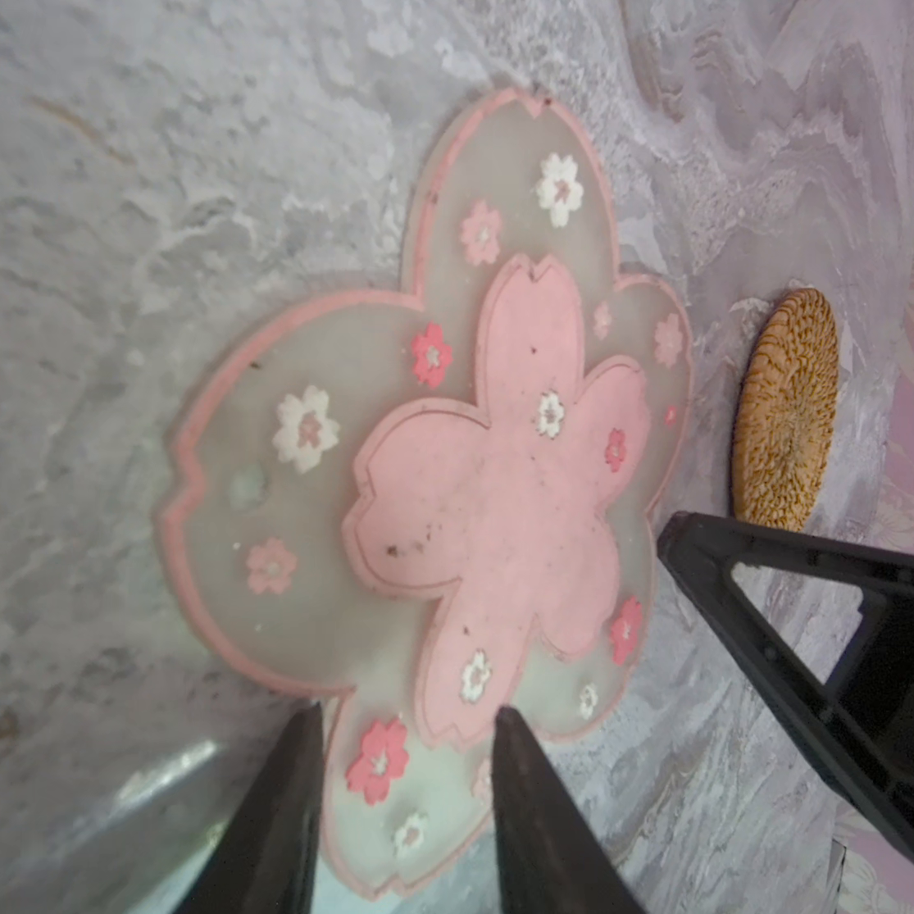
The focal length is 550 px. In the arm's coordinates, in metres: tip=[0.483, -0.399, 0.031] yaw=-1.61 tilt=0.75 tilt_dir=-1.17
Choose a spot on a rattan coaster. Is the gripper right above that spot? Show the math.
Rattan coaster: at (793, 371)
Going straight down, the gripper lands at: (361, 704)
Gap right in the picture ~ 0.211 m
Gap up in the picture ~ 0.046 m
Picture right, in the arm's axes = (cos(yaw), sin(yaw)) = (cos(-1.61), sin(-1.61)) = (-0.039, -0.999)
Picture up, in the arm's axes = (-sin(yaw), cos(yaw)) = (0.999, -0.039)
Move = gap right * picture right + gap up * picture up = 0.211 * (-0.039, -0.999) + 0.046 * (0.999, -0.039) = (0.038, -0.213) m
New position = tip + move = (0.483, -0.399) + (0.038, -0.213) = (0.521, -0.612) m
Distance to move = sqrt(0.038**2 + (-0.213)**2) = 0.216 m
Lined up (within 0.02 m)? 0.216 >= 0.02, so no
